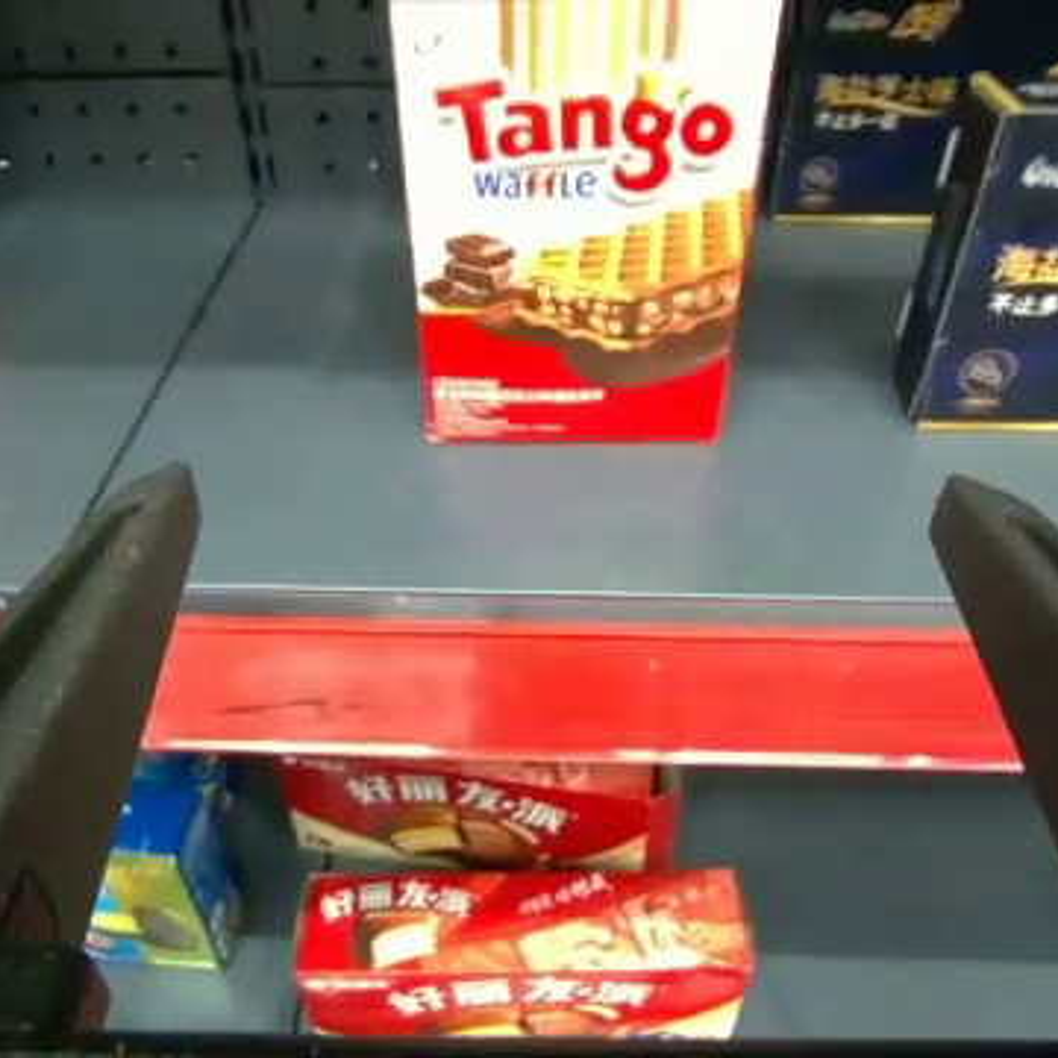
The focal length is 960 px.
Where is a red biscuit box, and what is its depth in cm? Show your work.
Position in the image: (556, 953)
Opposite edges: (298, 953), (750, 953)
Size in the image = 750 - 298 = 452 px
Physical size ≈ 24.3 cm
Depth = focal length * physical size / size in the image = 960 * 24.3 / 452 = 51.6 cm
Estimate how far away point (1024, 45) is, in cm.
41.4
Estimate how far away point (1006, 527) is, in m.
0.110
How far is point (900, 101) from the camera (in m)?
0.429
